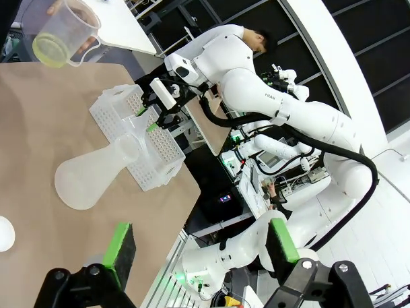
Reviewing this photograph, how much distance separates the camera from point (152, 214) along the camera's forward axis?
0.61 m

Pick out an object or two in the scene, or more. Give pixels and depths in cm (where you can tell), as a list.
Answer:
- conical flask (88, 182): 47.0 cm
- yellow-green solution (51, 51)

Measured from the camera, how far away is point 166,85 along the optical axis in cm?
54.8

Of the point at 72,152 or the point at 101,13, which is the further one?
the point at 101,13

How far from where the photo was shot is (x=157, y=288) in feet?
2.17

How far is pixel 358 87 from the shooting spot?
3.77 m

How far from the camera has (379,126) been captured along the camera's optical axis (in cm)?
390.7

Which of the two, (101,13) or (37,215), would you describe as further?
(101,13)

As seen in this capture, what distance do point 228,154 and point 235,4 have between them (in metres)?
3.56

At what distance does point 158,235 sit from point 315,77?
4.45 metres

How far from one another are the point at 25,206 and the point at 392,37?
535.8 cm

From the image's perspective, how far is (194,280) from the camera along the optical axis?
77.9 centimetres

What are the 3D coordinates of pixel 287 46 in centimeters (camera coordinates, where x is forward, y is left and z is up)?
(407.3, -153.2, 200.0)

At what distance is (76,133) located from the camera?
0.50 metres

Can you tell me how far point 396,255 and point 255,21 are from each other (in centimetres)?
438.2

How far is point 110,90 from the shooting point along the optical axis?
58.6 centimetres

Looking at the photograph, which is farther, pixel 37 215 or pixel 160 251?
pixel 160 251

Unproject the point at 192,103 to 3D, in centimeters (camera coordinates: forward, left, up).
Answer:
(181.6, 9.6, 38.2)
